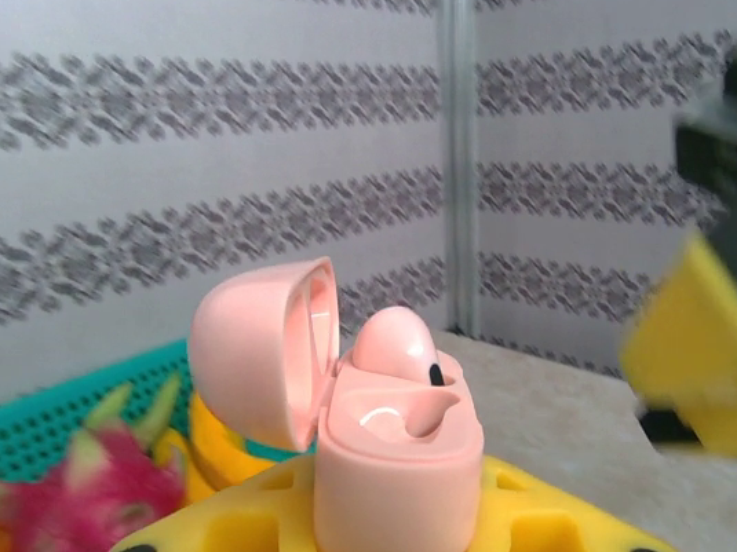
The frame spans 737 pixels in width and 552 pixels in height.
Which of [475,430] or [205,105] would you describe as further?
[205,105]

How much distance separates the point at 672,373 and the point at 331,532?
9.8 cm

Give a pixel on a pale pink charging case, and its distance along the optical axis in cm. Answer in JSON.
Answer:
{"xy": [397, 467], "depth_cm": 5.7}

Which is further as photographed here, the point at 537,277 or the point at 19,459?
the point at 537,277

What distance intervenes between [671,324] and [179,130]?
0.495 meters

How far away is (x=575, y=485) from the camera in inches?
17.57

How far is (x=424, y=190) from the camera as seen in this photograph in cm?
78.0

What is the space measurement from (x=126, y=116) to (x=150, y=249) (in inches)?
4.78

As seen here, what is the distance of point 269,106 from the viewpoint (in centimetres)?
58.7

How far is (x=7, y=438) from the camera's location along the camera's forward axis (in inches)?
17.00

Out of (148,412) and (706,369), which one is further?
(148,412)

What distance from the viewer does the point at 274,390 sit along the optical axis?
0.063 metres

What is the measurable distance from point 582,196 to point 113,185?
53.6 cm

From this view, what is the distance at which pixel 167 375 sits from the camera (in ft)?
1.725

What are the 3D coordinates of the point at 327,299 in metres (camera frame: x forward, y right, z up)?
(0.094, -0.007, -0.004)

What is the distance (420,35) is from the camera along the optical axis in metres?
0.726

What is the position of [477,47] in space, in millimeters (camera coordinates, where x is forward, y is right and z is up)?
(742, 149, 312)

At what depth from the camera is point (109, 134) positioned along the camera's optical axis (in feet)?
1.581
